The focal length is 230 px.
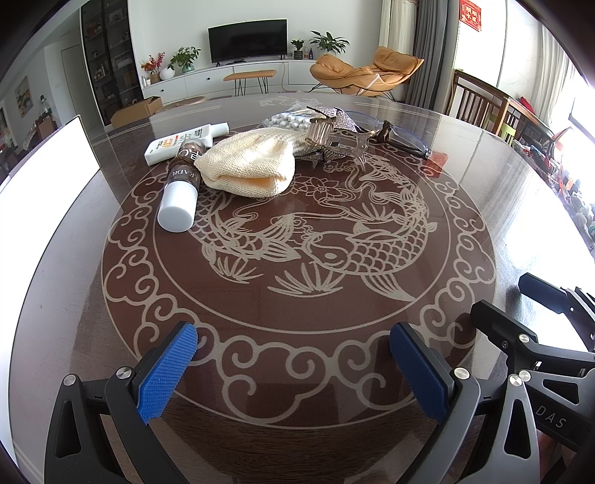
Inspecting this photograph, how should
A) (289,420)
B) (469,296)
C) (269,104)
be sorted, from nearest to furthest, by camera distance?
(289,420) → (469,296) → (269,104)

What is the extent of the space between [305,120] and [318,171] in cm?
8.4

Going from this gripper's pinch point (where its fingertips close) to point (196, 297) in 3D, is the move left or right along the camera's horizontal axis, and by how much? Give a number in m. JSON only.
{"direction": "left", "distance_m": 0.056}

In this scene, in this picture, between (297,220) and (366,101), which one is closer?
(297,220)

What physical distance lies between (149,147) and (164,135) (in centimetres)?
9.0

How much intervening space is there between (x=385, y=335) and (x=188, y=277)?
0.123m

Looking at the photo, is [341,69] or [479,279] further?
[341,69]

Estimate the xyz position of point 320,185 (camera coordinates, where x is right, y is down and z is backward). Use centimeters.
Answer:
(2.5, -6.2, -18.8)

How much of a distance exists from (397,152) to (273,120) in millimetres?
154

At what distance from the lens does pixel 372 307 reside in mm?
123

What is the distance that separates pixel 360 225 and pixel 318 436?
0.452ft

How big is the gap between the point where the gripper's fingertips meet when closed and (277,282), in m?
0.022

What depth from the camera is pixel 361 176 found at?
0.651 feet

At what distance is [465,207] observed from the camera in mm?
179

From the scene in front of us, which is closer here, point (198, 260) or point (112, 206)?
point (198, 260)

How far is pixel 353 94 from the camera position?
1.352m

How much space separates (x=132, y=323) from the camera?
0.115m

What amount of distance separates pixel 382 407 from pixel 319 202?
147 millimetres

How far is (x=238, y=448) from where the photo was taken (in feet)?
0.259

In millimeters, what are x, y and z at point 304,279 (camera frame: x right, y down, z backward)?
(8, 13, -135)

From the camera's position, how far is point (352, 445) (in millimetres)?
80

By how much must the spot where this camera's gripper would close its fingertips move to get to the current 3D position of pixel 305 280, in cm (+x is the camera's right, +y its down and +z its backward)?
(0.9, -2.2, -0.4)

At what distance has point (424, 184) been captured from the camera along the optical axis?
196 millimetres

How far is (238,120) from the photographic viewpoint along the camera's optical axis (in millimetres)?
291

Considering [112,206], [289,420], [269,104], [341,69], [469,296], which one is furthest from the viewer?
[341,69]

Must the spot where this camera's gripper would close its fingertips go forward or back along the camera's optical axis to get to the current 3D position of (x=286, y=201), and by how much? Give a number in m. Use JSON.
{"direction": "forward", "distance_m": 0.045}

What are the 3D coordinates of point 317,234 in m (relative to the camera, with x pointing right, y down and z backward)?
(0.018, -0.016, -0.155)
